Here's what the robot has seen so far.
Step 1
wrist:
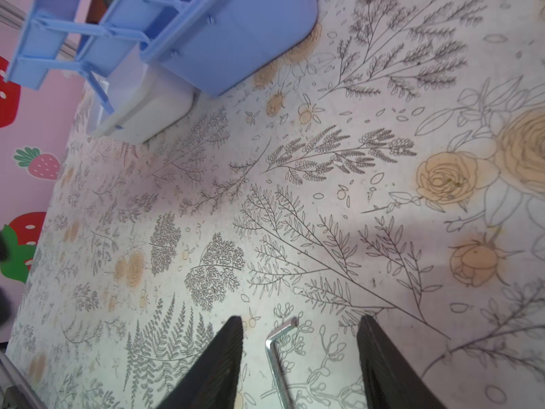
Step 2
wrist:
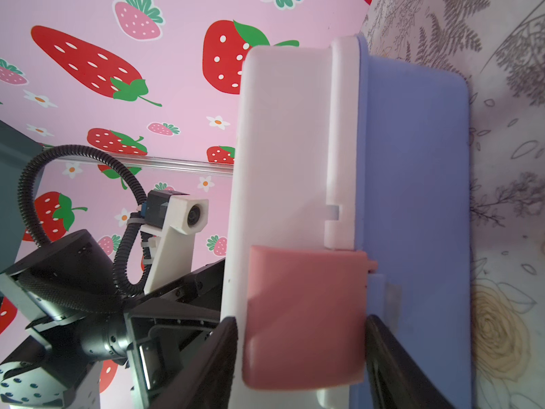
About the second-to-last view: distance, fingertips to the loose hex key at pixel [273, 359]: 7 cm
